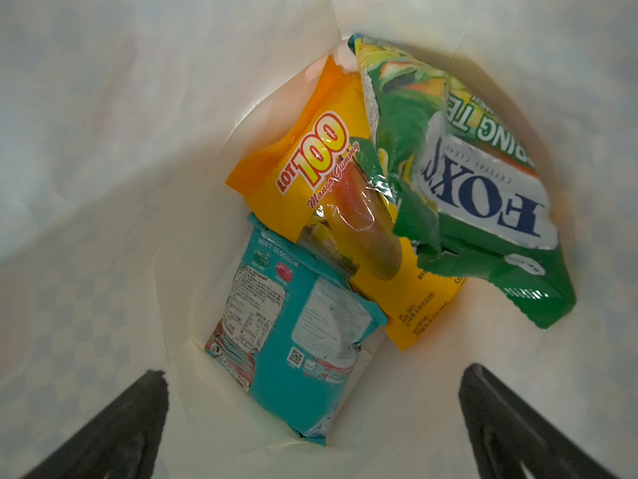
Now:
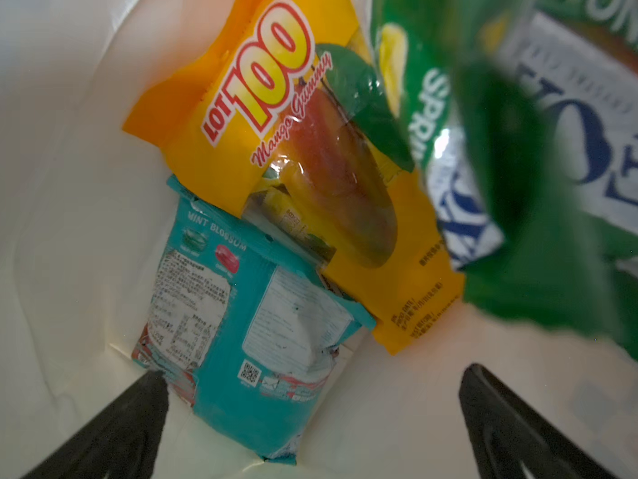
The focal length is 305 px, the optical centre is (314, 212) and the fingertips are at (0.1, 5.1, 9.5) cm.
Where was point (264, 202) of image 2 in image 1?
[312, 232]
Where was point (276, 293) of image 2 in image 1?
[317, 297]
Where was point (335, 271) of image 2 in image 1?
[359, 280]
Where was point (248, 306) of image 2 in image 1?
[297, 306]
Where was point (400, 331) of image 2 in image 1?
[405, 327]
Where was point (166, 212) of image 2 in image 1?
[241, 240]
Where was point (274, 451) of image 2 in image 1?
[308, 429]
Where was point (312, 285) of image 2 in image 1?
[343, 291]
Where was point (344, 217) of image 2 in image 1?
[366, 242]
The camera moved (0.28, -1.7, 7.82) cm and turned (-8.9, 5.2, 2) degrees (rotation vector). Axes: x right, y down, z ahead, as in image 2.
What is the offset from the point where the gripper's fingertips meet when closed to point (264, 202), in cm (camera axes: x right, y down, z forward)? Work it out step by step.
Same point in image 1: (312, 232)
Lens distortion: small
Corrected for the turn = (312, 232) rotated by (8.9, -5.2, -2) degrees = (284, 185)
Disparity in x = 284 - 264 = 20 px
Pixels from centre = 284 - 314 = -30 px
Depth = (focal length * move right - pixels from centre * move ahead) / disparity = (305 * 0.28 - (-30) * 7.82) / 20 = (85.4 - (-234.6)) / 20 = 320 / 20 = 16.0 cm
Right of the camera = (x - centre x) * depth / focal length = (264 - 314) * 16.0 / 305 = -2.6 cm
Down from the camera = (y - centre y) * depth / focal length = (202 - 212) * 16.0 / 305 = -0.5 cm
From the fingertips = (right, down, depth) - fingertips = (-2.6, -0.5, 16.0) - (0.1, 5.1, 9.5) = (-2.7, -5.6, 6.5) cm
Would closing now pinch that exact spot? no
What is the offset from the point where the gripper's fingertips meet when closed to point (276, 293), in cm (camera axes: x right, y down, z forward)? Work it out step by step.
Same point in image 1: (317, 297)
Lens distortion: small
Corrected for the turn = (317, 297) rotated by (8.9, -5.2, -2) degrees = (292, 248)
Disparity in y = 248 - 293 = -45 px
Pixels from centre = 248 - 212 = 36 px
Depth = (focal length * move down - pixels from centre * move ahead) / disparity = (305 * (-1.7) - 36 * 7.82) / (-45) = (-518.5 - 281.52) / (-45) = -800.02 / (-45) = 17.8 cm
Right of the camera: about -2.2 cm
Down from the camera: about 4.4 cm
From the fingertips = (right, down, depth) - fingertips = (-2.2, 4.4, 17.8) - (0.1, 5.1, 9.5) = (-2.3, -0.7, 8.3) cm
Would closing now pinch that exact spot? no
